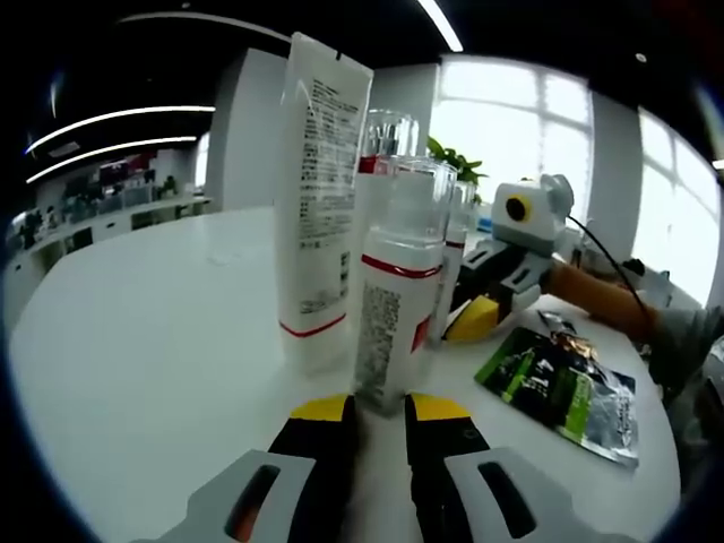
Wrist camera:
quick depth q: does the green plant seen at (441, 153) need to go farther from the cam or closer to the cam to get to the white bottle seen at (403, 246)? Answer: closer
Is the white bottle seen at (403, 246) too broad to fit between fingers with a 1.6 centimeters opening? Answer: Yep
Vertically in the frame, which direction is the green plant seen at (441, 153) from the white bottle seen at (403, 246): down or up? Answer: up
